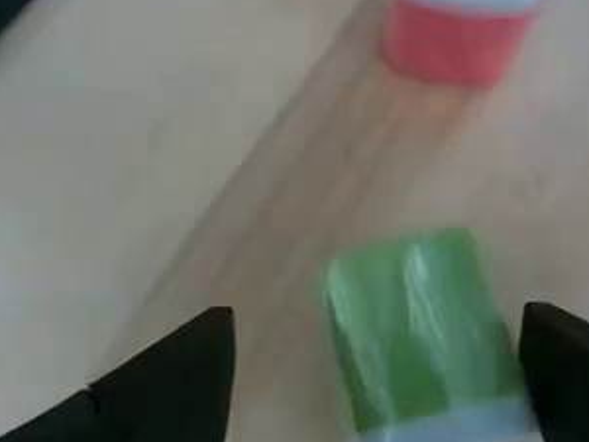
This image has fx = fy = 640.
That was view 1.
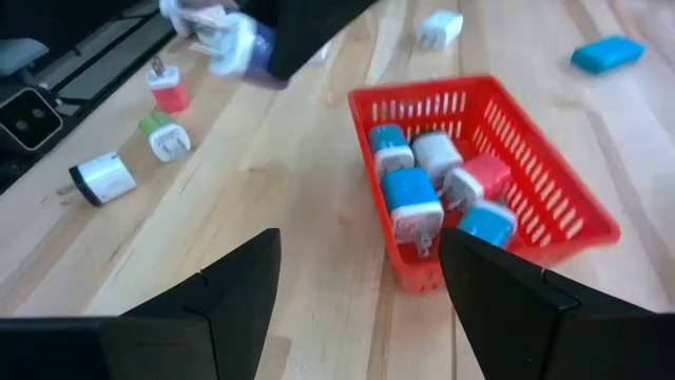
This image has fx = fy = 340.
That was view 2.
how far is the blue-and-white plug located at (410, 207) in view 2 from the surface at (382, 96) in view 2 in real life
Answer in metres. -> Best guess: 0.098m.
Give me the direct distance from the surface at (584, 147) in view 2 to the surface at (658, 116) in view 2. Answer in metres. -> Straight line: 0.087m.
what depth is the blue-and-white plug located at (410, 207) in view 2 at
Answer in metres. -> The depth is 0.212m.
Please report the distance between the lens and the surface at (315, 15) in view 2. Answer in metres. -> It's roughly 0.174m from the lens.
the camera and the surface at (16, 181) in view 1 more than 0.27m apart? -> no
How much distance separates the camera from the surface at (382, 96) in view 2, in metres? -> Depth: 0.265m.
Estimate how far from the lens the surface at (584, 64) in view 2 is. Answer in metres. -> Somewhere near 0.354m.
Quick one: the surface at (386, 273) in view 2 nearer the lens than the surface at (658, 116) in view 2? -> yes
